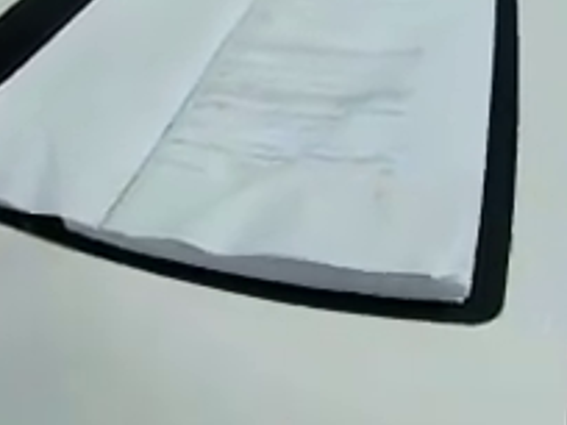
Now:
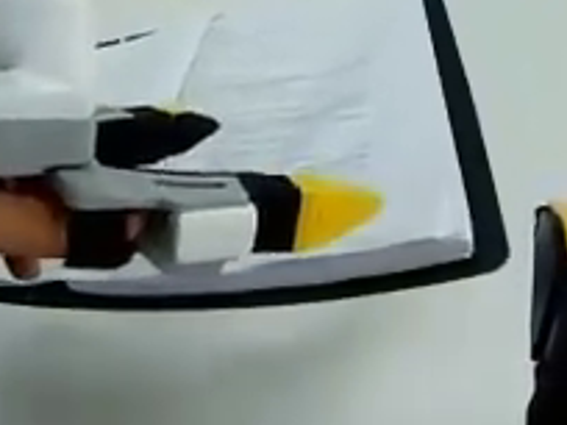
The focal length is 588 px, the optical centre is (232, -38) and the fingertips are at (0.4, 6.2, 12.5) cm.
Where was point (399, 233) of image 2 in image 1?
[398, 260]
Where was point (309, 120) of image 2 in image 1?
[347, 104]
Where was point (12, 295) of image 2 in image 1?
[11, 220]
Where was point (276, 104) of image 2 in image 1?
[318, 77]
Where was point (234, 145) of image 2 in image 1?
[263, 114]
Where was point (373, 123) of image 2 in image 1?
[410, 125]
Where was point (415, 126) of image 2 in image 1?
[449, 140]
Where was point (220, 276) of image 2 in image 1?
[221, 256]
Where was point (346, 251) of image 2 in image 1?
[342, 264]
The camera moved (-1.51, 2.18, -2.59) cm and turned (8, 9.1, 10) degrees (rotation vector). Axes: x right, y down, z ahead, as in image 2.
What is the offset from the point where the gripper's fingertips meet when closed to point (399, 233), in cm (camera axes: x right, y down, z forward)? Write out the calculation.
Match in image 1: (398, 260)
Lens distortion: large, but it mostly cancels out here
With the camera's turn undone = (398, 260) rotated by (-8, -9.1, -10) degrees = (368, 329)
Parallax in y = 329 - 233 = 96 px
Pixels from centre = 329 - (-38) = 367 px
Depth = (focal length × move down - pixels from centre × move ahead) / parallax = (588 × 2.18 - 367 × (-2.59)) / 96 = (1281.84 - (-950.53)) / 96 = 2232.37 / 96 = 23.3 cm
Right of the camera ≈ 7.4 cm
Down from the camera ≈ 12.0 cm
From the fingertips = (right, down, depth) - fingertips = (7.4, 12.0, 23.3) - (0.4, 6.2, 12.5) = (7.0, 5.8, 10.8) cm
Between the fingers? no
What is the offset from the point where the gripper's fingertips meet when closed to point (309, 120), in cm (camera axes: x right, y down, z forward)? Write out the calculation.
Match in image 1: (347, 104)
Lens distortion: small
With the camera's turn undone = (347, 104) rotated by (-8, -9.1, -10) degrees = (286, 175)
Parallax in y = 175 - 120 = 55 px
Pixels from centre = 175 - (-38) = 213 px
Depth = (focal length × move down - pixels from centre × move ahead) / parallax = (588 × 2.18 - 213 × (-2.59)) / 55 = (1281.84 - (-551.67)) / 55 = 1833.51 / 55 = 33.3 cm
Right of the camera ≈ 4.5 cm
Down from the camera ≈ 9.2 cm
From the fingertips = (right, down, depth) - fingertips = (4.5, 9.2, 33.3) - (0.4, 6.2, 12.5) = (4.1, 3.0, 20.8) cm
Between the fingers? no
